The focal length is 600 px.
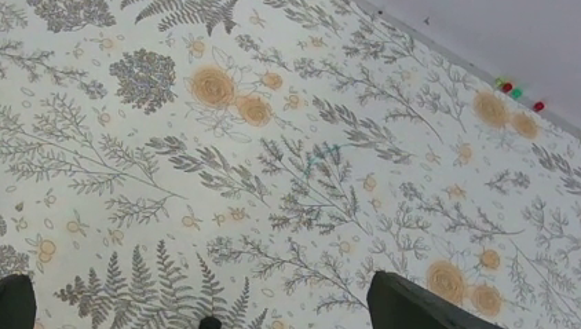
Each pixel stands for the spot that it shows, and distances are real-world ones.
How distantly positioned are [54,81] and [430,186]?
1.126 ft

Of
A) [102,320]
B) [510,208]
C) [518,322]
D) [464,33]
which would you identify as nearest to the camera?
[102,320]

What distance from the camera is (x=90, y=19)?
50.3 cm

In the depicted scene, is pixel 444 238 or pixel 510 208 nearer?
pixel 444 238

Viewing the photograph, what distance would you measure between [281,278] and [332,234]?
63 millimetres

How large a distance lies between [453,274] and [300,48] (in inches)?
9.73

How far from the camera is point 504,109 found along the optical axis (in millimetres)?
648

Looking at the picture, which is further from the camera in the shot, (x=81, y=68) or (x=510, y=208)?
(x=510, y=208)

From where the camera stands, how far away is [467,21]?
2.111 feet

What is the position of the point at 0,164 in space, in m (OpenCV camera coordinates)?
(-0.216, -0.001, 0.420)

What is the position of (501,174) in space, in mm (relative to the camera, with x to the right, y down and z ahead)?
(200, 11, 608)

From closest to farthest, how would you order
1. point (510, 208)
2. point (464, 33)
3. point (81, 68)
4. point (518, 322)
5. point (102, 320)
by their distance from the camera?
point (102, 320), point (81, 68), point (518, 322), point (510, 208), point (464, 33)

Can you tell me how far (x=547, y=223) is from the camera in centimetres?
60.3

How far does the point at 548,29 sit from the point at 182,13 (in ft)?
1.153

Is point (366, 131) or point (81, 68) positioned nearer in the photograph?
point (81, 68)

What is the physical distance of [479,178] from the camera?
595mm

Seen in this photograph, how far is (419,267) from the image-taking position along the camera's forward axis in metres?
0.524

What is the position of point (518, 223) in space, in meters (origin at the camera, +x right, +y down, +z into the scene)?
(0.210, 0.057, 0.589)

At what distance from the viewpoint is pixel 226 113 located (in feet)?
1.692

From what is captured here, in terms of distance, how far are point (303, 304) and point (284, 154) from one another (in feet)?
0.429

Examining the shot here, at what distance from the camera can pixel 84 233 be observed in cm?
42.3

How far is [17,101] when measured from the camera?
44.6cm

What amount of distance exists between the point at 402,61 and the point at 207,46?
0.663 feet
